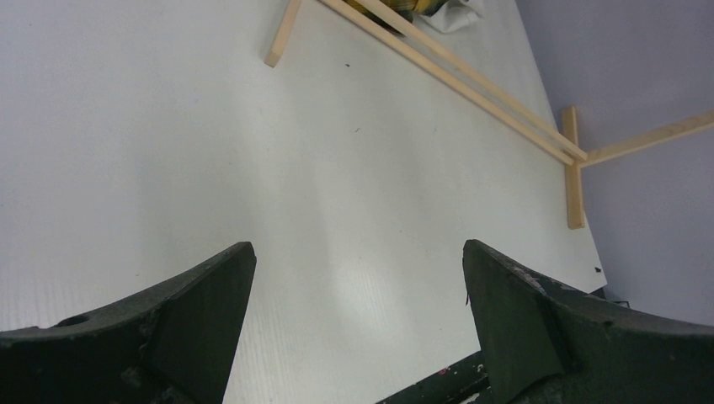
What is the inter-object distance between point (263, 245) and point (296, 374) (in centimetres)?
12.6

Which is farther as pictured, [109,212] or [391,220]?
[391,220]

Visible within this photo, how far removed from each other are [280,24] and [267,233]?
23.8cm

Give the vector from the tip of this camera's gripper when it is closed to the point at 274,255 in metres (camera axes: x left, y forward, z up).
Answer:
(0.085, 0.210, -0.033)

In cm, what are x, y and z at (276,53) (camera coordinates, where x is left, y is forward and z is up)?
(9.4, 39.7, 16.4)

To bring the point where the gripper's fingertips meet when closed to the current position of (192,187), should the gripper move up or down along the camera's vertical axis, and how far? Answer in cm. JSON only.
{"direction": "up", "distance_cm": 3.4}

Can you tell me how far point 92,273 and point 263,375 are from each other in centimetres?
16.3

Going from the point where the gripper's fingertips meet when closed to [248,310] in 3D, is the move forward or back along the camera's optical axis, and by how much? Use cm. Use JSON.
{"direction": "forward", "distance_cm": 18.3}

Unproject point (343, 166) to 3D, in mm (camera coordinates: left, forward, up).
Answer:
(23, 430, 44)

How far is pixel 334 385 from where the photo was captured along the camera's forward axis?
1.176 ft

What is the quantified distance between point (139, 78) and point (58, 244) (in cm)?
16.0

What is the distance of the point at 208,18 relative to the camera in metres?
0.386

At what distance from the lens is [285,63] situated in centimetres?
42.4

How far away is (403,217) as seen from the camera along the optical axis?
0.461m

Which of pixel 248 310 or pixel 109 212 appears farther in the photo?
pixel 248 310

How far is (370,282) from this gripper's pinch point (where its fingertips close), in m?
0.270

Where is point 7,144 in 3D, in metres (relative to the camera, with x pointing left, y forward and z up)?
(0.266, 0.271, 0.044)

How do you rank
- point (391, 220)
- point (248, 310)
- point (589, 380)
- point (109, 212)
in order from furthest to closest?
1. point (391, 220)
2. point (248, 310)
3. point (109, 212)
4. point (589, 380)

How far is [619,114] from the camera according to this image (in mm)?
693

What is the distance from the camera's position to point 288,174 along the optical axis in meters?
0.390

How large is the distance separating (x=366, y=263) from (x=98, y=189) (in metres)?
0.263

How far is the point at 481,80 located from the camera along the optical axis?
0.551 metres

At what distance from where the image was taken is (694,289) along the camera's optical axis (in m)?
0.633

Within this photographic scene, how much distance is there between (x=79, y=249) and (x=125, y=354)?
0.272m

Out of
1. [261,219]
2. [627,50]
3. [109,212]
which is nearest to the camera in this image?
[109,212]

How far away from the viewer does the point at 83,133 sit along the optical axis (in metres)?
0.298

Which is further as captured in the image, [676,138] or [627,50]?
[627,50]
